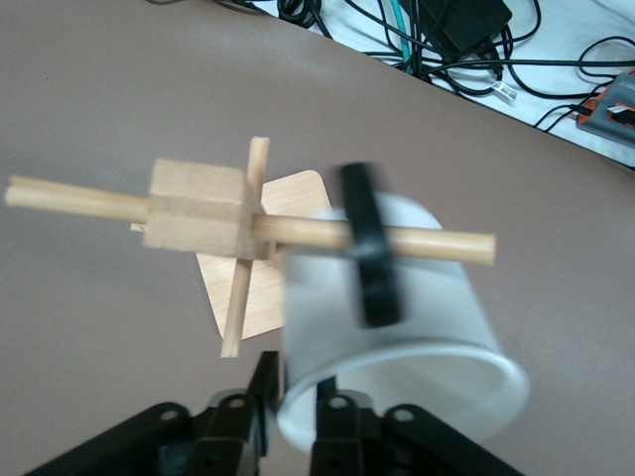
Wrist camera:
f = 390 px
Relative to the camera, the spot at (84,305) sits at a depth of forty-three centimetres.
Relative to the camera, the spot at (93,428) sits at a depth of forty-two centimetres.
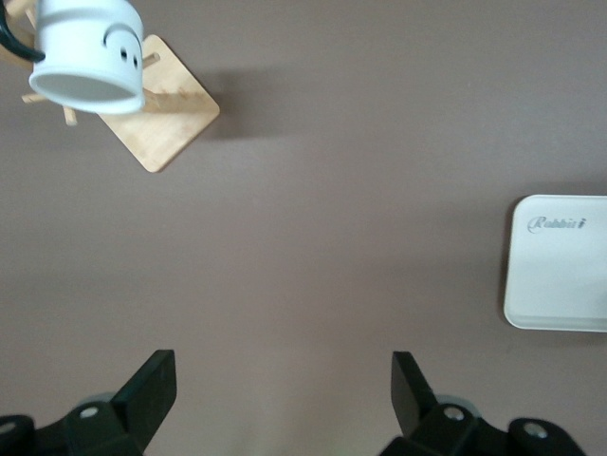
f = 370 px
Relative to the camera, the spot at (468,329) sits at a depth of sixty-two centimetres.
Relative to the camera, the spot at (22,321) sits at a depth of sixty-seven centimetres.
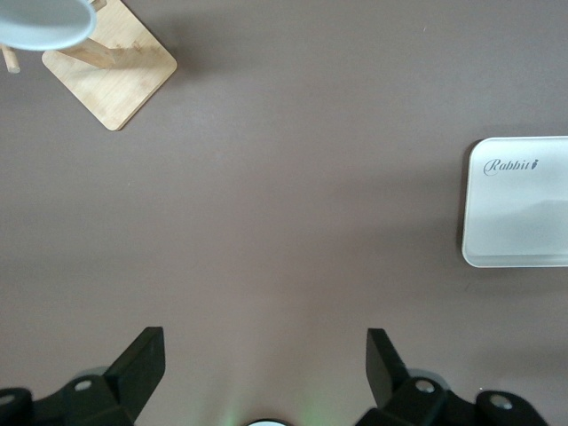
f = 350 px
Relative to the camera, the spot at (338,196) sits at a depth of fifty-nine centimetres.
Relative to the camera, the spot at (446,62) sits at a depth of fifty-four centimetres.
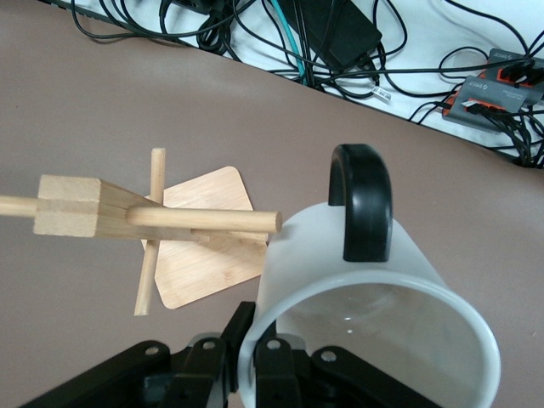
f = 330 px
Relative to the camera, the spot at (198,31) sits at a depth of forty-nine centimetres.
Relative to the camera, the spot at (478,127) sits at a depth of fifty-one centimetres.
